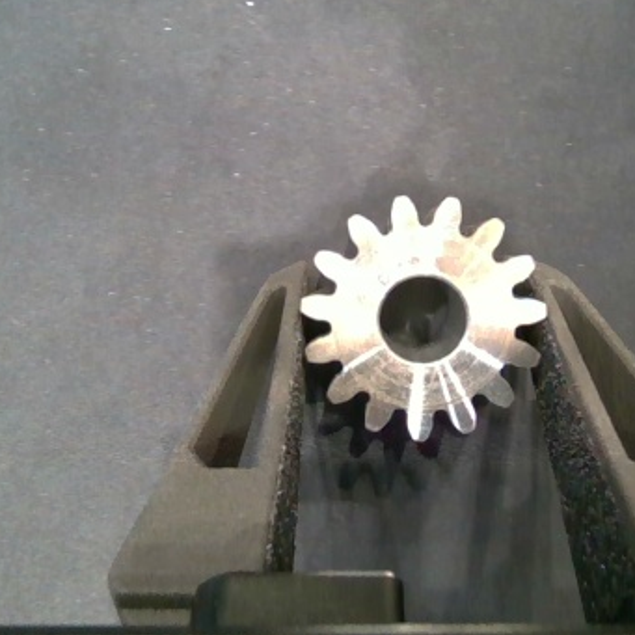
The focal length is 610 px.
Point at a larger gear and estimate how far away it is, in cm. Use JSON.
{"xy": [425, 311], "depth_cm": 11.7}
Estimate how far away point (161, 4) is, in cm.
12.3
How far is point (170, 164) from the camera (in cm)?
12.5
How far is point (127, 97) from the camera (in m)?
0.124
